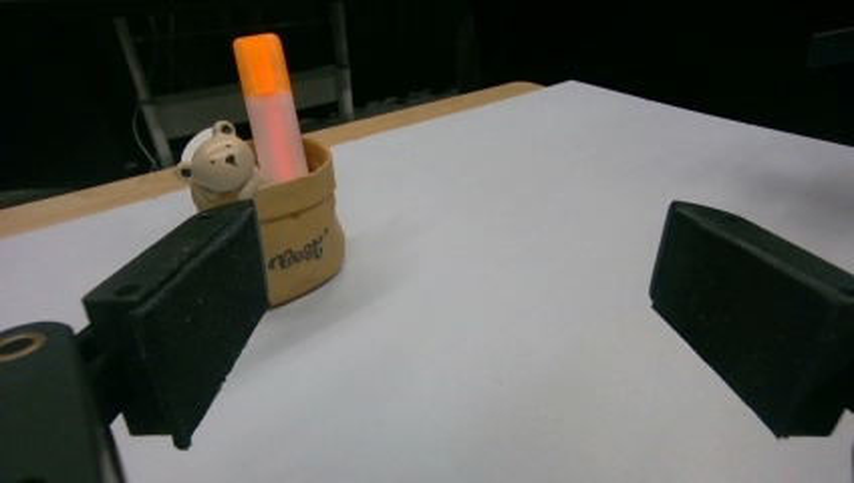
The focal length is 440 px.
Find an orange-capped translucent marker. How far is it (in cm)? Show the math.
Pixel: (262, 67)
Edges: (248, 112), (292, 103)
Size in the image = √((292 − 248)² + (112 − 103)²) = 45 px
True size ≈ 2.4 cm
Distance from the camera = focal length × true size ÷ size in the image = 440 × 2.4 ÷ 45 = 23.5 cm
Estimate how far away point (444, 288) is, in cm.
27.4
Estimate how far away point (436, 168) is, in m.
0.421
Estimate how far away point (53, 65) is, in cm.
133.4
